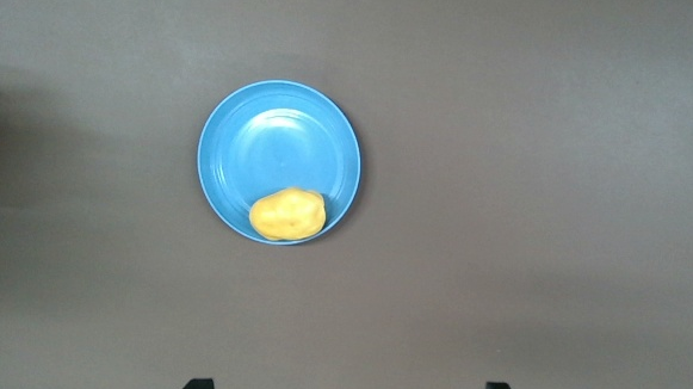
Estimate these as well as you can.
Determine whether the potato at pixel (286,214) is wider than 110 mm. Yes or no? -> no
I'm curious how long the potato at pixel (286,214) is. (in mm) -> 90 mm
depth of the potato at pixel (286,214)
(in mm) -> 543 mm
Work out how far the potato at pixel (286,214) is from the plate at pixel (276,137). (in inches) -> 4.1 in
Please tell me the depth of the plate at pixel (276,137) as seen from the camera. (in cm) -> 57.7 cm
